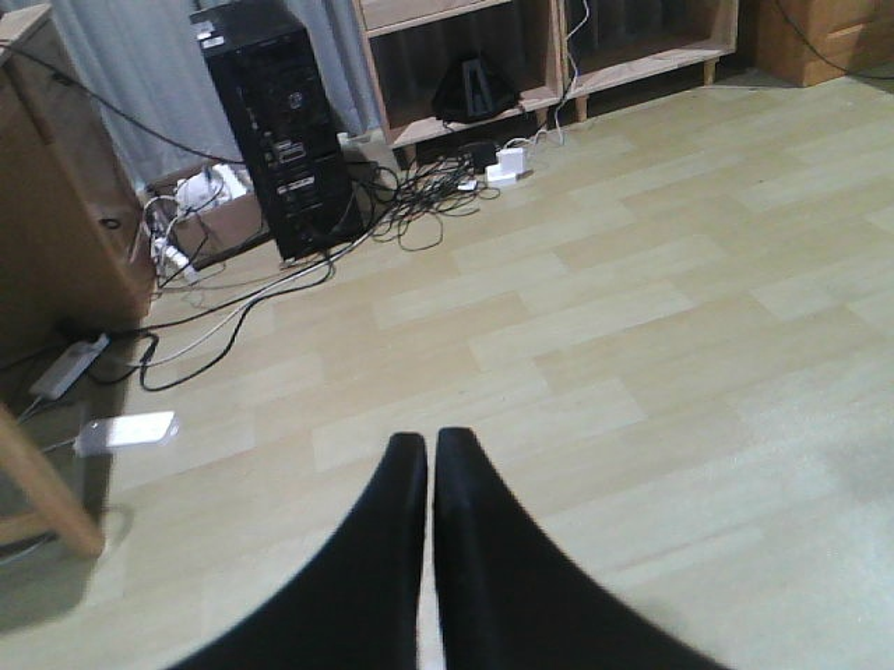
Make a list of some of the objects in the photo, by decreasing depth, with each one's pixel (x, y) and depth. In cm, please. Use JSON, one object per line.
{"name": "wooden shelf", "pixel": [622, 42], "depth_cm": 250.5}
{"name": "wooden shelf", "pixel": [409, 57], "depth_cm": 242.2}
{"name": "gray curtain", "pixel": [144, 56], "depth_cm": 225.6}
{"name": "brown wooden cabinet", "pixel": [856, 35], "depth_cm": 215.9}
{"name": "white power adapter", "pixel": [511, 161], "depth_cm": 209.1}
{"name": "white power strip", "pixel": [77, 358], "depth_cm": 174.2}
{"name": "brown wooden cabinet", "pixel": [70, 247], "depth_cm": 173.4}
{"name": "black computer tower", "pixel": [260, 59], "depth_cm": 165.2}

